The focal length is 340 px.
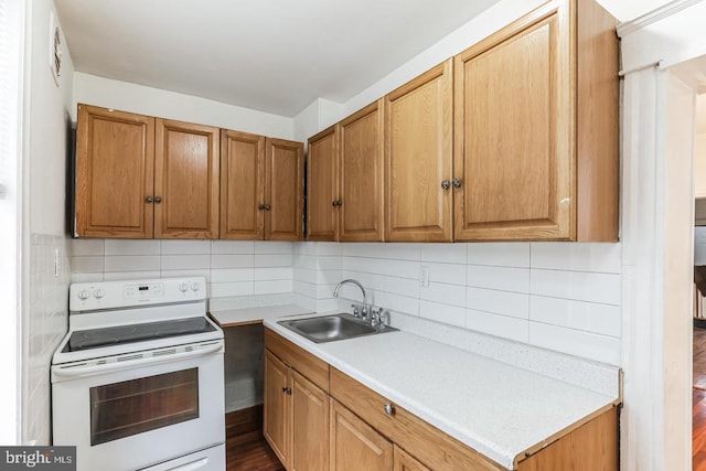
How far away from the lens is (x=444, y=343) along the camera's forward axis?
1.69m

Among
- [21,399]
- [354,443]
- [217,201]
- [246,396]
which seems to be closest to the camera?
[21,399]

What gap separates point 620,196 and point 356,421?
125 cm

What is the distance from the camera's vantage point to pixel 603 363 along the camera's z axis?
45.8 inches

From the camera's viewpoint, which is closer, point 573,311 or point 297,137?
point 573,311

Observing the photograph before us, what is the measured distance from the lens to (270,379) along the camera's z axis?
218 centimetres

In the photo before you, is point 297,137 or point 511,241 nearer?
point 511,241

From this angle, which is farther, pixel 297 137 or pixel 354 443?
pixel 297 137

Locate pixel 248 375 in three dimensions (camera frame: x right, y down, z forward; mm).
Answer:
(-810, 1088, 2656)

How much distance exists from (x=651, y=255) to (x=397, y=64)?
1.58 meters

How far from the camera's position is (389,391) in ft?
3.87

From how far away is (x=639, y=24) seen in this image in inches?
43.1

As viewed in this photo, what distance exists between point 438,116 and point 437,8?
551mm

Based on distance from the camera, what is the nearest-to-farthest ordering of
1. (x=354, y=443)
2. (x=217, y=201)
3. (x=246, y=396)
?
(x=354, y=443)
(x=217, y=201)
(x=246, y=396)

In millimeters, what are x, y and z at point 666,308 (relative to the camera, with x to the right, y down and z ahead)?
(986, 229, 1074)

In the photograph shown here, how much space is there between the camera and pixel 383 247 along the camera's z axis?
219 centimetres

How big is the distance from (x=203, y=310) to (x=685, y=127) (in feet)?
8.56

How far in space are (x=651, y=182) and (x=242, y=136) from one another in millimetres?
2169

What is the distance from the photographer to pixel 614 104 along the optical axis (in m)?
1.12

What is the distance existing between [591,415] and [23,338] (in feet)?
5.67

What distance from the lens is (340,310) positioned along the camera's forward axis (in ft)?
8.17

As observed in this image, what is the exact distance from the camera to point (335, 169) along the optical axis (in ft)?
6.69

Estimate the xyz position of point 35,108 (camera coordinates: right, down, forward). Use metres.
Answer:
(-1.09, -0.44, 1.18)
